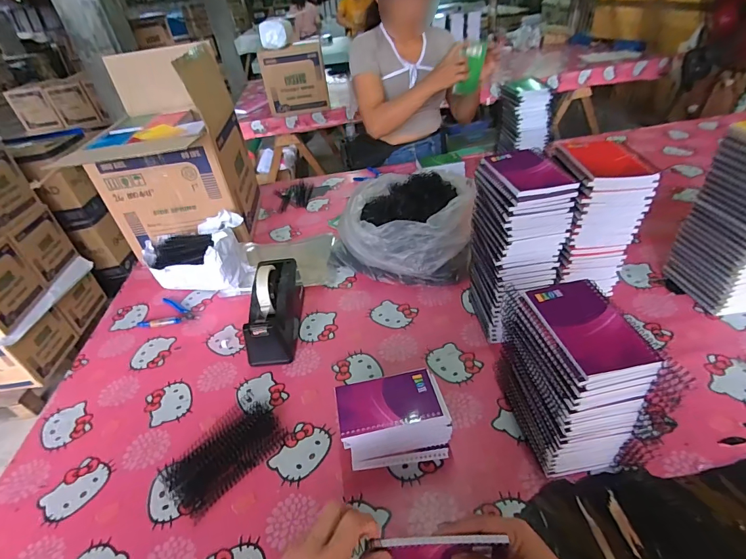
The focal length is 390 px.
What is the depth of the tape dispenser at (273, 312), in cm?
71.2
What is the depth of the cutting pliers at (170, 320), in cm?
79.9
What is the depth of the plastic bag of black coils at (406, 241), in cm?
87.2
